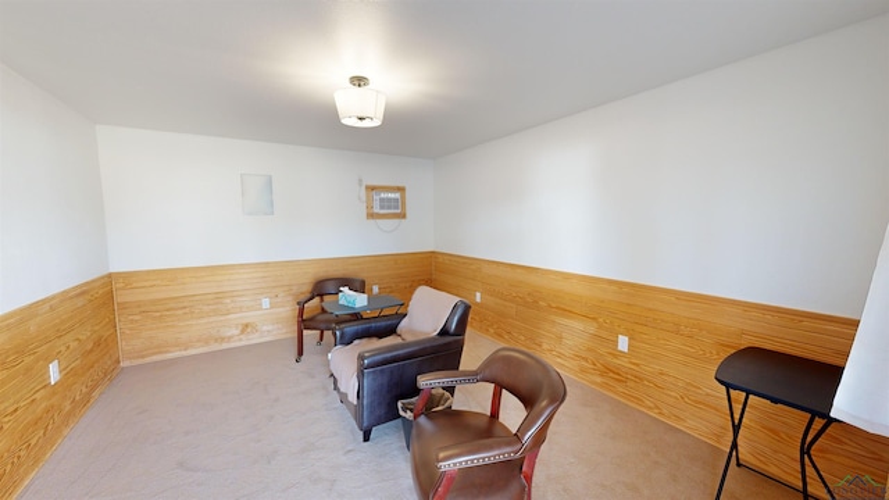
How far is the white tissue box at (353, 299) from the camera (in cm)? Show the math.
Endpoints: (338, 295), (367, 302)
True span: about 29.1 cm
Span in pixels = sqrt((367 - 338)^2 + (302 - 295)^2) = 30 px
Focal length: about 330 px
Distance from the camera = focal length * true span / span in pixels = 330 * 29.1 / 30 = 320.1 cm
